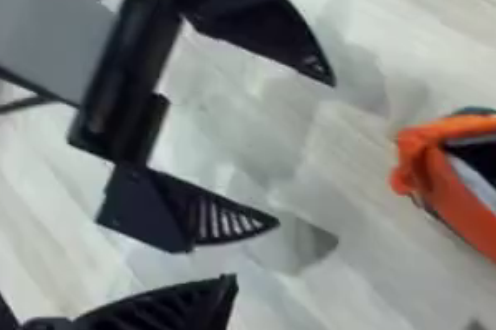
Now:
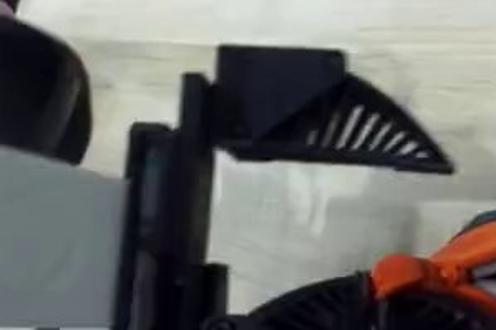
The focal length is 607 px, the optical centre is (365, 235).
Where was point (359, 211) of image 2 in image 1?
[381, 72]
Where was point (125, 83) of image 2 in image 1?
out of view
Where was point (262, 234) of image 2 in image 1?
hidden
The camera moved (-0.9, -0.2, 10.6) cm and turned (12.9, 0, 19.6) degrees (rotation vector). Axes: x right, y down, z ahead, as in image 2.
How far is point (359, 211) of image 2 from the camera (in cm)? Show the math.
In image 1: (381, 72)
Lens distortion: small
With the camera's turn undone = (381, 72) rotated by (-12.9, 0, -19.6) degrees = (349, 214)
Shift in x = 349 - 359 = -10 px
Pixels from centre = 349 - 365 = -16 px
Depth = (focal length * move right - pixels from centre * move ahead) / shift = (607 * (-0.9) - (-16) * 10.6) / (-10) = (-546.3 - (-169.6)) / (-10) = -376.7 / (-10) = 37.7 cm
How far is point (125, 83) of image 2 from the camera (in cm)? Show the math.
In image 1: out of view, so can't triangulate
Depth by eye ≈ 53.6 cm
